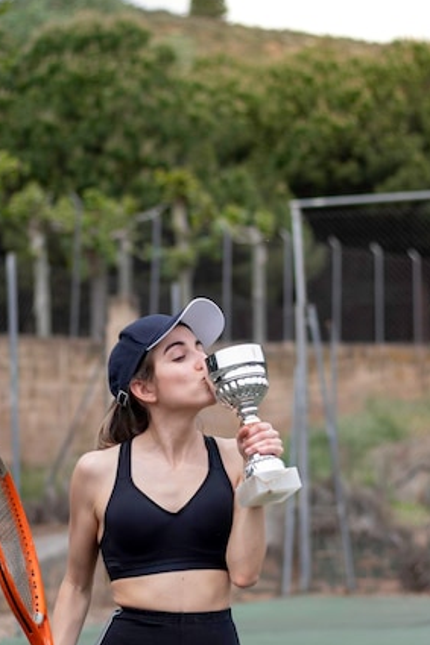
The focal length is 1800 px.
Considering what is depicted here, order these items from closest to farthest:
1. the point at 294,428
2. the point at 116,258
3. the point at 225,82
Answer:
the point at 294,428 → the point at 116,258 → the point at 225,82

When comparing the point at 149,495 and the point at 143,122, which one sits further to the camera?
the point at 143,122

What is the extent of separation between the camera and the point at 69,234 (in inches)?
1018

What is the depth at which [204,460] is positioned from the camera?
410 cm

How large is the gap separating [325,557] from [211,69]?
35.9 metres

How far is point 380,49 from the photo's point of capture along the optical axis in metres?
49.8

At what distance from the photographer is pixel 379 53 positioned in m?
49.6

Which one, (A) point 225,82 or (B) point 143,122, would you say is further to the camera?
(A) point 225,82

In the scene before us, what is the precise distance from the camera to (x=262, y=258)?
2239 cm

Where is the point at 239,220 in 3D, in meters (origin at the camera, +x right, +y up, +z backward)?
(0.42, 1.76, -31.06)

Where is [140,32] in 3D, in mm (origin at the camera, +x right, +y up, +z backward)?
(-1726, 6723, -41797)

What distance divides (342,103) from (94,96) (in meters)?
7.97

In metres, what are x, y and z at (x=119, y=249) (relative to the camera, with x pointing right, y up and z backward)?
(-1.14, 0.87, -21.44)

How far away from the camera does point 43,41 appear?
4158 cm

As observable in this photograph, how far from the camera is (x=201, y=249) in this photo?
23579 millimetres

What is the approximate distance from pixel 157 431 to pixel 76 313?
51.8 feet

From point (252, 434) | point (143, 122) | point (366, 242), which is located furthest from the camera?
point (143, 122)

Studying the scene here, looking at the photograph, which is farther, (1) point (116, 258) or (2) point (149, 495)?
(1) point (116, 258)

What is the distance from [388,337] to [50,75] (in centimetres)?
1904

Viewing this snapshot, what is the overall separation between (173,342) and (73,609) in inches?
26.2

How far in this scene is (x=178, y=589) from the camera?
3946 mm

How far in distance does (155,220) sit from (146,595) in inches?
648

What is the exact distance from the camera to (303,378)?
1650cm
